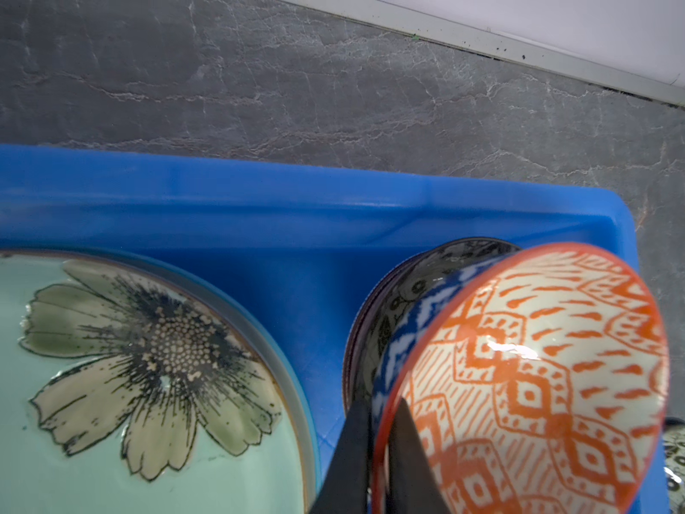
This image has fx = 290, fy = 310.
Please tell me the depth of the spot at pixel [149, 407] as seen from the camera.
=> roughly 5 inches
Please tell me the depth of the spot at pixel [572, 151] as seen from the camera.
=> roughly 10 inches
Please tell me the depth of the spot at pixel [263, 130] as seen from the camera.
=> roughly 7 inches
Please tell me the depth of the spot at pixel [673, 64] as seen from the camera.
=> roughly 11 inches
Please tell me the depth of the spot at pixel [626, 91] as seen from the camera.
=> roughly 11 inches
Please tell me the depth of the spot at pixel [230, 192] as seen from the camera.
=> roughly 3 inches
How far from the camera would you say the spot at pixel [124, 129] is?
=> roughly 7 inches
